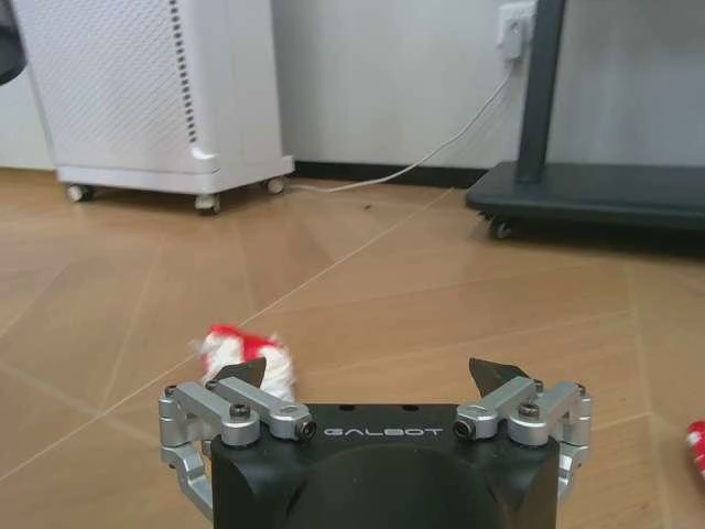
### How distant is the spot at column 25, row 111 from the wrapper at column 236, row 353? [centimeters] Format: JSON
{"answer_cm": 129.1}

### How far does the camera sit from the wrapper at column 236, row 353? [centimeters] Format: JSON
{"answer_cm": 35.3}

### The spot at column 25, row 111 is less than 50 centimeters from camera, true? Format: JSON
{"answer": false}

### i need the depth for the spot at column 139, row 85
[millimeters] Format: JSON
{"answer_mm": 919}

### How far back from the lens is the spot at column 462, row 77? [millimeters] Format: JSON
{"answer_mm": 1101}

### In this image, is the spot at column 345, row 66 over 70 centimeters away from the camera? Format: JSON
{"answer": true}

